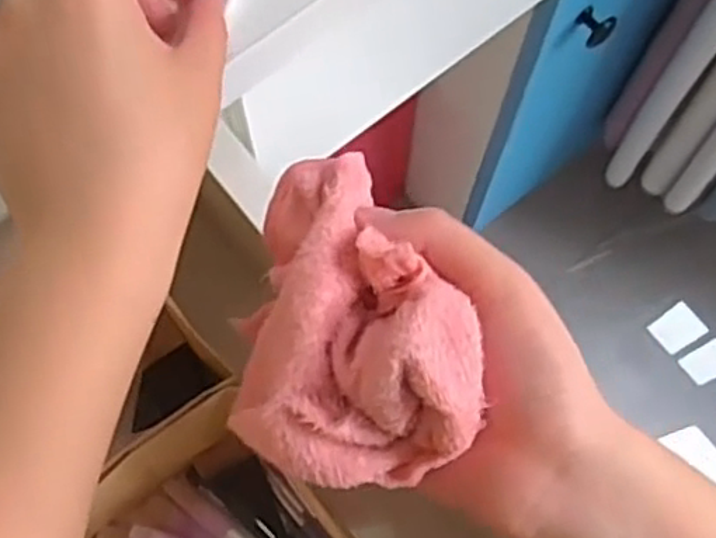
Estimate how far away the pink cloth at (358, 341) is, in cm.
26.0
